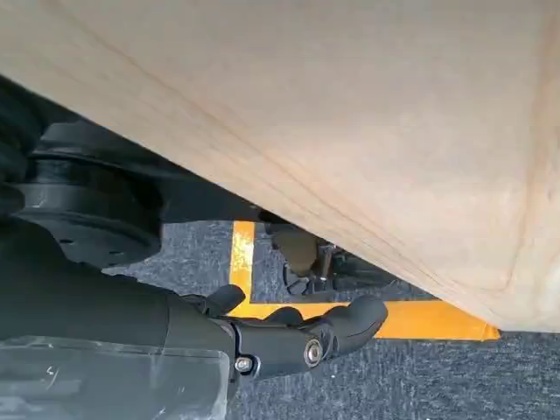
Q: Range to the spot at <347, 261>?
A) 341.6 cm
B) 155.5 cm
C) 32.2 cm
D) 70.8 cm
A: D
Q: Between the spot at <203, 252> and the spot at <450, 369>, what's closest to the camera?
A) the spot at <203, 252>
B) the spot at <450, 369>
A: B
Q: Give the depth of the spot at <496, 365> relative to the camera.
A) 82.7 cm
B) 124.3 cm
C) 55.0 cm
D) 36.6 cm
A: C
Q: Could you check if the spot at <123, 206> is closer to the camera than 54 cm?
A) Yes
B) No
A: A
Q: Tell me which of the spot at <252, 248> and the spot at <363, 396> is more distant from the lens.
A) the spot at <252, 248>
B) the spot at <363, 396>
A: A
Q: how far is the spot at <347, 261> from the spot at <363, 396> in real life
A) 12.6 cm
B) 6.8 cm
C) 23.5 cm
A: C
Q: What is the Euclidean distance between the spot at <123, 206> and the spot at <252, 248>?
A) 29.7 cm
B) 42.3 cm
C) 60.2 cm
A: C
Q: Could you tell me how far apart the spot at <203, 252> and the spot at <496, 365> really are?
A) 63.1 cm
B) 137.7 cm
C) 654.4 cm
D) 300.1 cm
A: A
